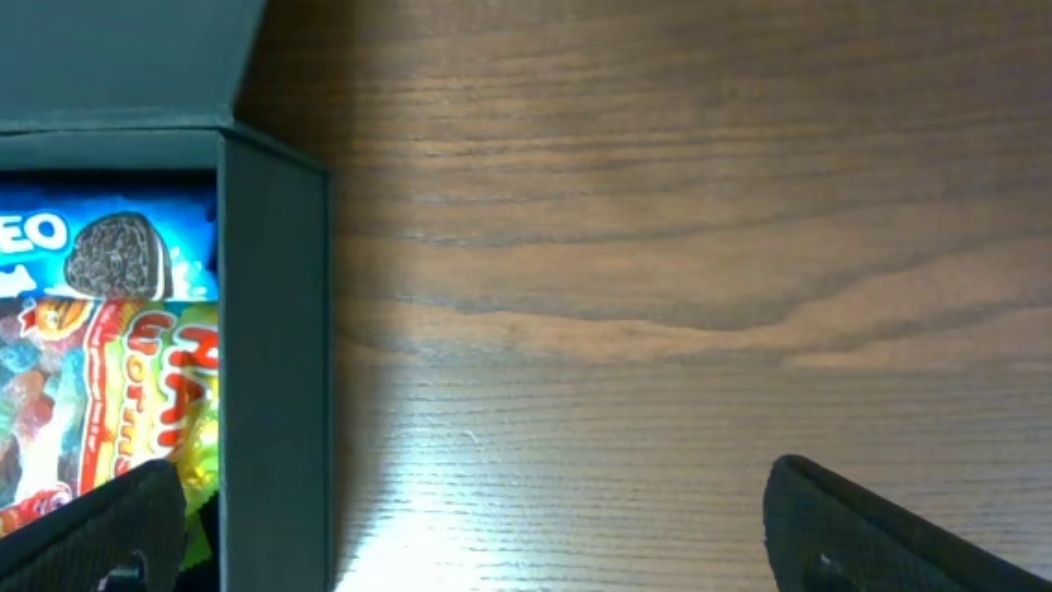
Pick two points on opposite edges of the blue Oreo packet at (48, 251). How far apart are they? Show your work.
Real size ~ 4.5 cm
Endpoints: (48, 295), (49, 175)
Size in the image = sqrt((49 - 48)**2 + (295 - 175)**2) = 120 px
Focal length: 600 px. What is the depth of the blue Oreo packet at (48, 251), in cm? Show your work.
Distance = focal length * real size / size in the image = 600 * 4.5 / 120 = 22.5 cm
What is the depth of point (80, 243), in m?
0.211
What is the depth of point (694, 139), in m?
0.225
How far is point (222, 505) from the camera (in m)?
0.169
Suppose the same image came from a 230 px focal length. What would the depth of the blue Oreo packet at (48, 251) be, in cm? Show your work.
Distance = focal length * real size / size in the image = 230 * 4.5 / 120 = 8.6 cm
